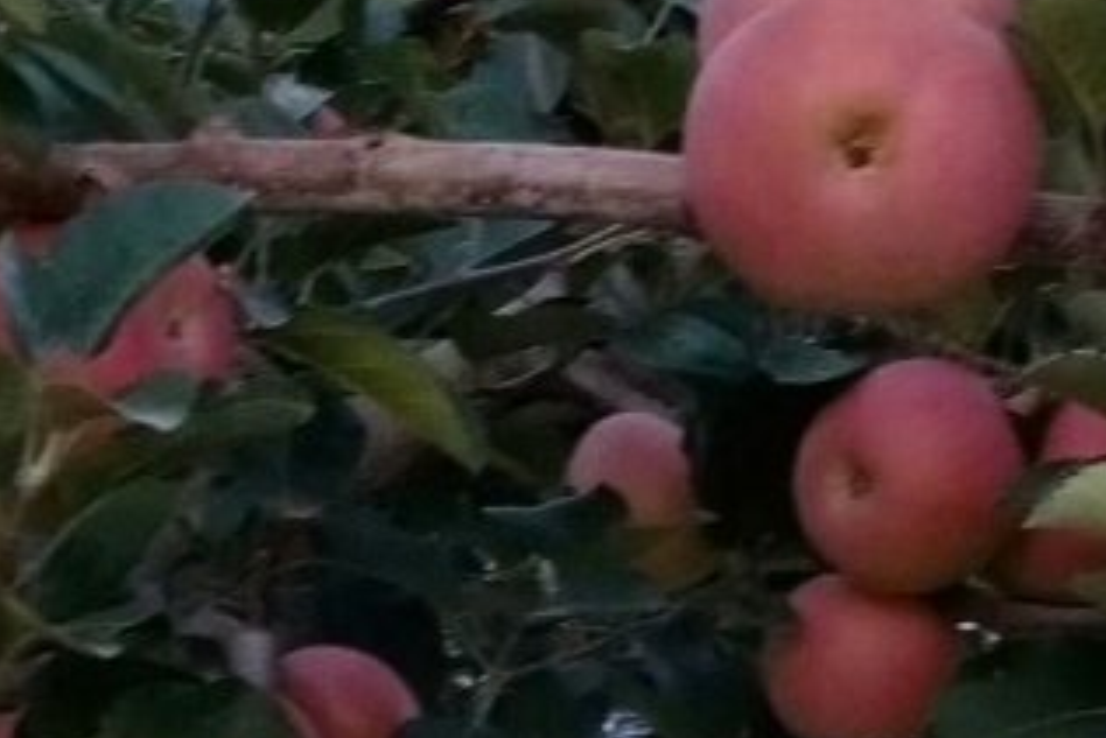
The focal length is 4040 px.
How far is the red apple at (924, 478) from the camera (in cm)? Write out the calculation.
Endpoints: (909, 357), (909, 602)
Actual span ≈ 6.8 cm
Span in pixels = 602 - 357 = 245 px
Depth = focal length × actual span / span in pixels = 4040 × 6.8 / 245 = 112.1 cm
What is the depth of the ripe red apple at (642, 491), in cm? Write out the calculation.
Endpoints: (589, 427), (701, 535)
Actual span ≈ 5.4 cm
Span in pixels = √((701 - 589)² + (535 - 427)²) = 156 px
Depth = focal length × actual span / span in pixels = 4040 × 5.4 / 156 = 139.8 cm
